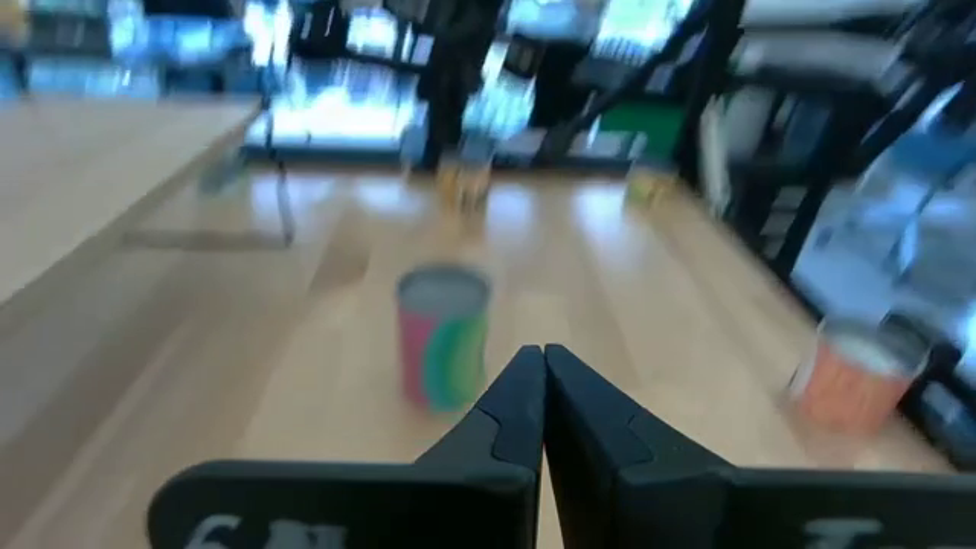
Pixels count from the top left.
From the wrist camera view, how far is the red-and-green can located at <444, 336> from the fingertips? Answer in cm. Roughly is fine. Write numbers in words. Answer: Twenty-one centimetres.
